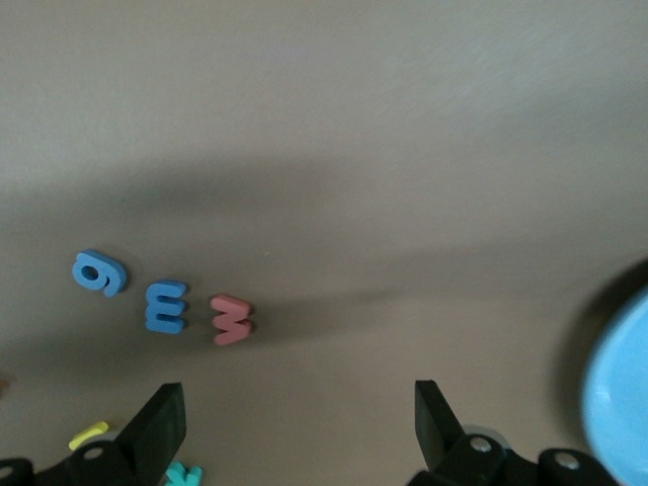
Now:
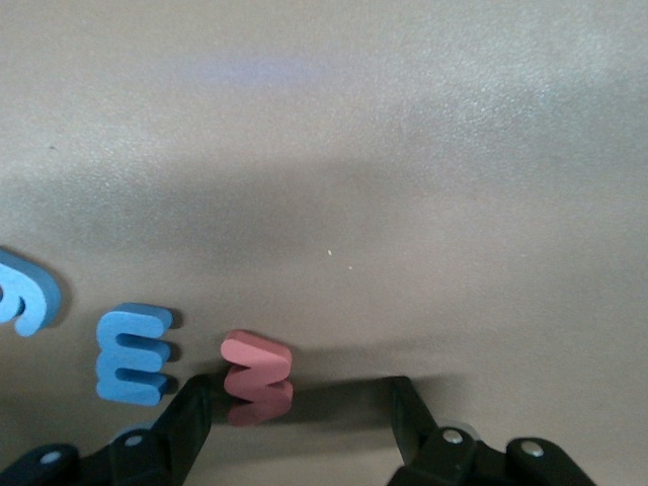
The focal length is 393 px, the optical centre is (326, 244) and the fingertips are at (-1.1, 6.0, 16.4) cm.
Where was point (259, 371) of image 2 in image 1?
[231, 314]
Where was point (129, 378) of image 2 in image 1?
[163, 319]
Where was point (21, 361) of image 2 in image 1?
[106, 311]
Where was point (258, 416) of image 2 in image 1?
[231, 339]
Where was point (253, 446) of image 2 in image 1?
[230, 349]
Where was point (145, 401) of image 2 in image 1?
[171, 331]
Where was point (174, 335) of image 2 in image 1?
[187, 296]
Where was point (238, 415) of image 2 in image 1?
[220, 338]
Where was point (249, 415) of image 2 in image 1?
[226, 338]
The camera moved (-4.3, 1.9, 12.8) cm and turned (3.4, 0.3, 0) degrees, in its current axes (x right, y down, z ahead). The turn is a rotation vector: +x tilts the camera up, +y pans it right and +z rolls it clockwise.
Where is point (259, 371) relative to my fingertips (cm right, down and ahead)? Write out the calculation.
Match in image 1: (231, 314)
Lens distortion: small
Without the rotation = (231, 314) rotated by (-3.4, -0.3, 0) degrees = (228, 338)
Parallax in y = 338 - 371 = -33 px
Pixels from centre = 338 - 244 = 94 px
Depth = (focal length × move down - pixels from centre × move ahead) / parallax = (393 × 1.9 - 94 × 12.8) / (-33) = (746.7 - 1203.2) / (-33) = -456.5 / (-33) = 13.8 cm
Right of the camera = (x - centre x) × depth / focal length = (259 - 326) × 13.8 / 393 = -2.4 cm
Down from the camera = (y - centre y) × depth / focal length = (371 - 244) × 13.8 / 393 = 4.5 cm
From the fingertips = (right, down, depth) - fingertips = (-2.4, 4.5, 13.8) - (-1.1, 6.0, 16.4) = (-1.3, -1.5, -2.6) cm
Between the fingers? no
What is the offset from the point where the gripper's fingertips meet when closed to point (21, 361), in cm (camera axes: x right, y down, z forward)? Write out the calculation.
Match in image 1: (106, 311)
Lens distortion: small
Without the rotation = (106, 311) rotated by (-3.4, -0.3, 0) degrees = (101, 336)
Parallax in x = 101 - 21 = 80 px
Pixels from centre = 101 - 326 = -225 px
Depth = (focal length × move right - pixels from centre × move ahead) / parallax = (393 × (-4.3) - (-225) × 12.8) / 80 = (-1689.9 - (-2880)) / 80 = 1190.1 / 80 = 14.9 cm
Right of the camera ≈ -11.7 cm
Down from the camera ≈ 4.5 cm
From the fingertips = (right, down, depth) - fingertips = (-11.7, 4.5, 14.9) - (-1.1, 6.0, 16.4) = (-10.6, -1.5, -1.5) cm
Between the fingers? no
